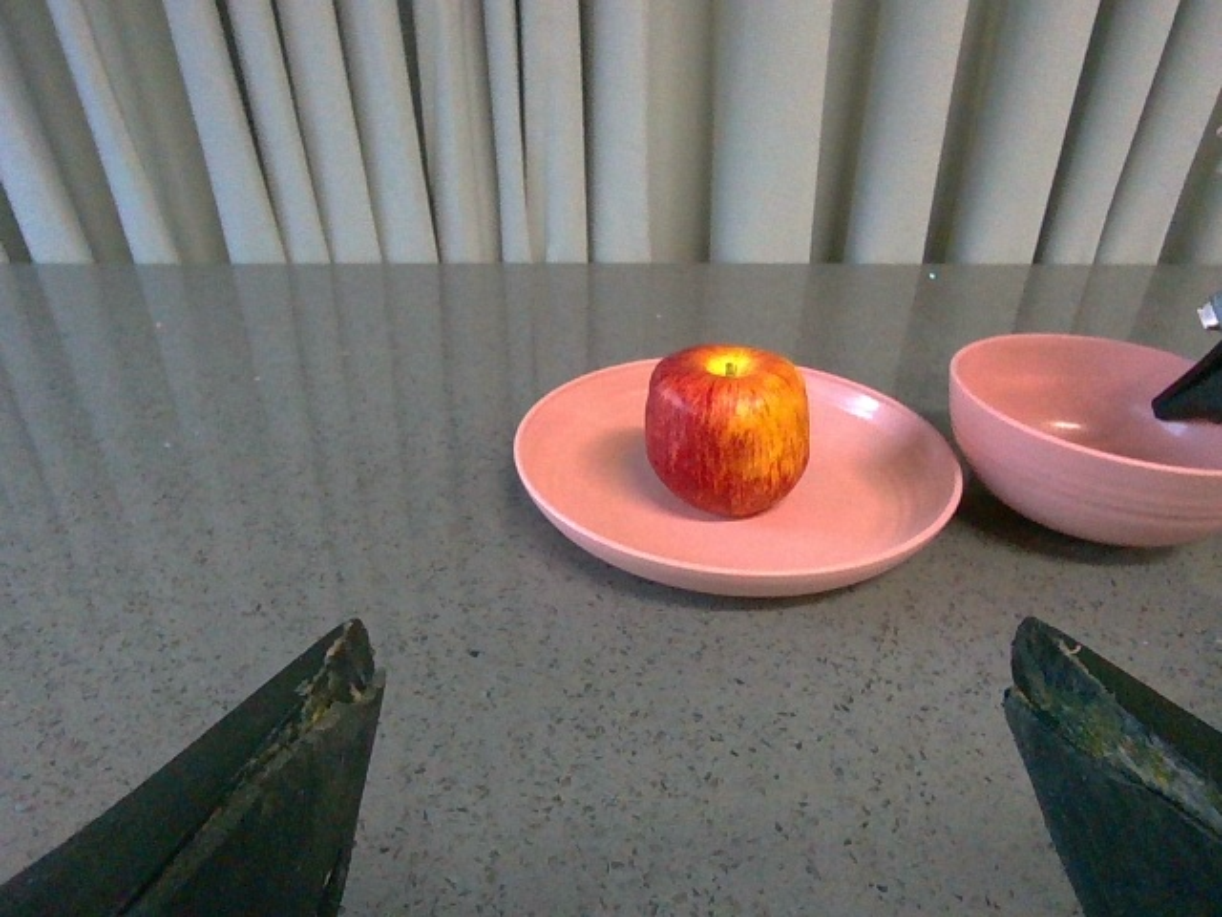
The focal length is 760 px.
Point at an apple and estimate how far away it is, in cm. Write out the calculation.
Pixel: (728, 411)
Opposite edges: (726, 344), (726, 514)
Apparent size = 514 − 344 = 170 px
Actual size ≈ 7.3 cm
Distance from the camera = focal length × actual size ÷ apparent size = 760 × 7.3 ÷ 170 = 32.6 cm
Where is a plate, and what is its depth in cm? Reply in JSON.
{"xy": [881, 488], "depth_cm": 35.1}
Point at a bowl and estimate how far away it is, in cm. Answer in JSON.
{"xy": [1100, 491], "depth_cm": 28.6}
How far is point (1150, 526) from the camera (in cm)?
29.1
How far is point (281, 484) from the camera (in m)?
0.372
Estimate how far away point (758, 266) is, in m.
0.735
